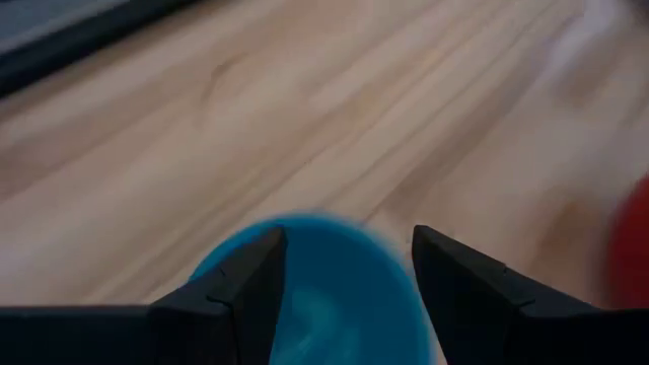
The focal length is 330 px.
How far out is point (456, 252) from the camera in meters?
0.084

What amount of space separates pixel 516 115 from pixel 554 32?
155mm

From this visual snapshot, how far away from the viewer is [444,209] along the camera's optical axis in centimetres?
30.5

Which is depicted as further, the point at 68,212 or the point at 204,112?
the point at 204,112

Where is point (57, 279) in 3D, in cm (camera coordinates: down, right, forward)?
(6.3, -18.2, 21.9)

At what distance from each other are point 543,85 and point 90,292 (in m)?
0.487

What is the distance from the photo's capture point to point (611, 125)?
0.393 meters

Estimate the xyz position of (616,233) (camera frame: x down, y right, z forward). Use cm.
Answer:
(4.4, 26.3, 29.6)

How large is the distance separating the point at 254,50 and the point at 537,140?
1.030 feet

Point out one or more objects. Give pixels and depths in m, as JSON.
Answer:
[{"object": "blue bowl", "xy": [325, 295], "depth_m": 0.248}]

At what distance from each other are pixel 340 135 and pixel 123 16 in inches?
8.23

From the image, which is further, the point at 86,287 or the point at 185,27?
the point at 185,27

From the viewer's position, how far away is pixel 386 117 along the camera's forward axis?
1.049 ft

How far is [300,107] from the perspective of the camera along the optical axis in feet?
0.985

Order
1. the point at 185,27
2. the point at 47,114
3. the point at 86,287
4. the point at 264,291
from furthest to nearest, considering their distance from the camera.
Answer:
the point at 185,27 → the point at 47,114 → the point at 86,287 → the point at 264,291

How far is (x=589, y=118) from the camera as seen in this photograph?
1.272ft

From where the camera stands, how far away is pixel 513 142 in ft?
1.143

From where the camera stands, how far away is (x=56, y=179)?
0.774 ft
